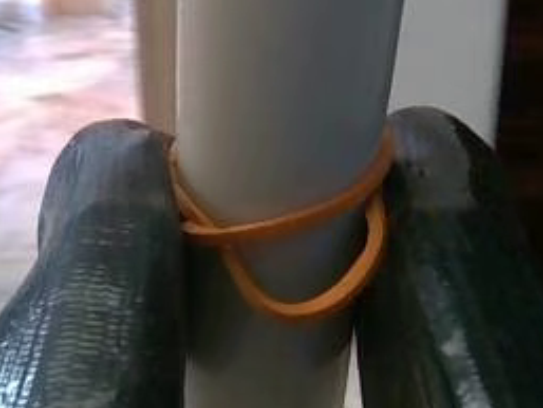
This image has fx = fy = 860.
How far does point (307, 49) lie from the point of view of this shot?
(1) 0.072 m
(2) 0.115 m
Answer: (1)
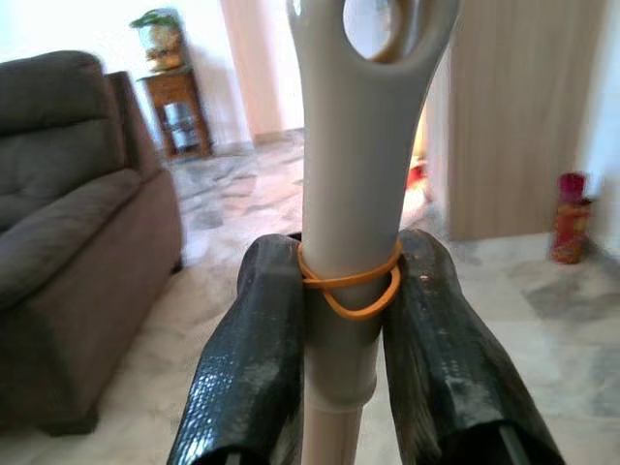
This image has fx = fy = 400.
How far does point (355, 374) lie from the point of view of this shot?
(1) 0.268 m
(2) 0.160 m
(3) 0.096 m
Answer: (3)
